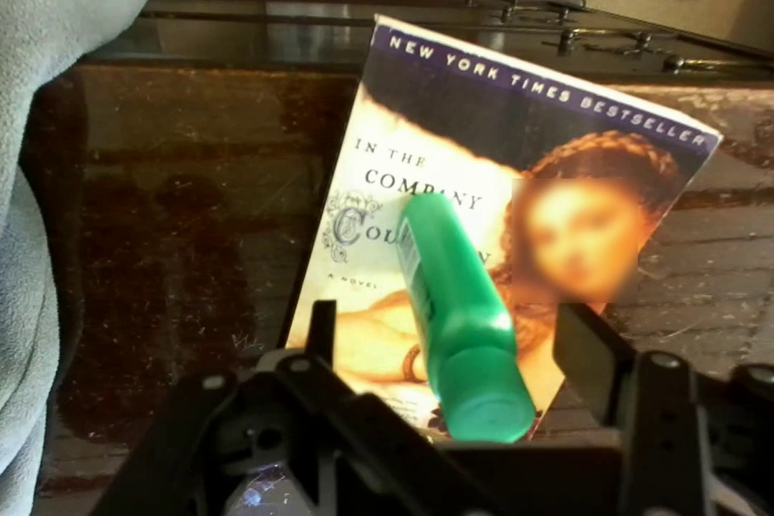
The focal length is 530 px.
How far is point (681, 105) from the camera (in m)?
0.213
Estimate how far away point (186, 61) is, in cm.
20.1
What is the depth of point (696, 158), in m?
0.193
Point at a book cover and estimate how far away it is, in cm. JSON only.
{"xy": [385, 115], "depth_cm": 18.7}
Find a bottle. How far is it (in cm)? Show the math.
Position in the image: (461, 287)
Edges: (419, 330), (506, 308)
Apparent span = sqrt((506 - 419)^2 + (330 - 308)^2) = 90 px
Real span ≈ 2.5 cm
Distance = focal length * real span / apparent span = 530 * 2.5 / 90 = 14.7 cm
